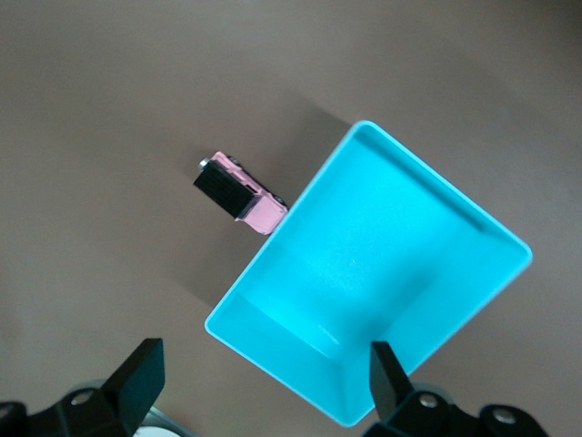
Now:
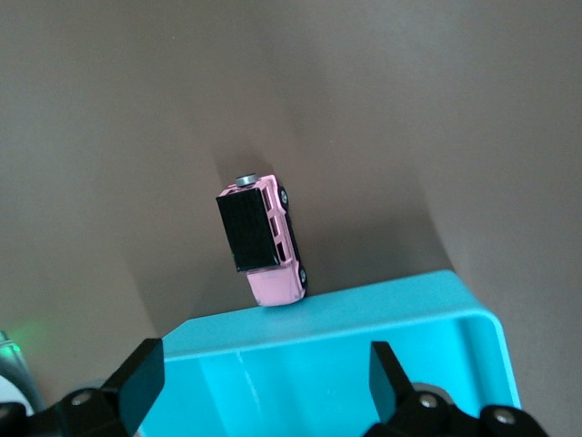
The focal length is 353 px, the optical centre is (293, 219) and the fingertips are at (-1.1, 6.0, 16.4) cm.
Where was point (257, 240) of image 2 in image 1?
[232, 190]
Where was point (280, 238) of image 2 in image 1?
[246, 182]
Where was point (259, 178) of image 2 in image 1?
[211, 158]
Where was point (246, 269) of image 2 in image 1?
[240, 215]
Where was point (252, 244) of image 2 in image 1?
[231, 194]
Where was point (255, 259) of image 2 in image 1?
[239, 202]
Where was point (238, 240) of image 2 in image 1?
[222, 199]
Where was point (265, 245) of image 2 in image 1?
[239, 189]
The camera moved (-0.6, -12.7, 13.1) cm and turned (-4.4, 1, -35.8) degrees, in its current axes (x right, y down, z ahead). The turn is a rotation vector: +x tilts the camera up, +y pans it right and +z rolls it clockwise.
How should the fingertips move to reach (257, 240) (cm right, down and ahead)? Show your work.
Same point in image 1: (232, 190)
Lens distortion: small
Without the rotation = (232, 190) rotated by (4.4, -1, 35.8) degrees = (262, 131)
Shift in y = 131 - 240 = -109 px
Pixels from centre = 131 - 219 = -88 px
Depth = (focal length * move down - pixels from centre * move ahead) / shift = (353 * (-12.7) - (-88) * 13.1) / (-109) = (-4483.1 - (-1152.8)) / (-109) = -3330.3 / (-109) = 30.6 cm
Right of the camera = (x - centre x) * depth / focal length = (257 - 293) * 30.6 / 353 = -3.1 cm
Down from the camera = (y - centre y) * depth / focal length = (240 - 219) * 30.6 / 353 = 1.8 cm
From the fingertips = (right, down, depth) - fingertips = (-3.1, 1.8, 30.6) - (-1.1, 6.0, 16.4) = (-2.0, -4.2, 14.2) cm
Between the fingers? no
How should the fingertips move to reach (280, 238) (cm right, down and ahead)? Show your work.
Same point in image 1: (246, 182)
Lens distortion: small
Without the rotation = (246, 182) rotated by (4.4, -1, 35.8) degrees = (279, 133)
Shift in y = 133 - 238 = -105 px
Pixels from centre = 133 - 219 = -86 px
Depth = (focal length * move down - pixels from centre * move ahead) / shift = (353 * (-12.7) - (-86) * 13.1) / (-105) = (-4483.1 - (-1126.6)) / (-105) = -3356.5 / (-105) = 32.0 cm
Right of the camera = (x - centre x) * depth / focal length = (280 - 293) * 32.0 / 353 = -1.2 cm
Down from the camera = (y - centre y) * depth / focal length = (238 - 219) * 32.0 / 353 = 1.7 cm
From the fingertips = (right, down, depth) - fingertips = (-1.2, 1.7, 32.0) - (-1.1, 6.0, 16.4) = (-0.1, -4.3, 15.6) cm
Between the fingers? no
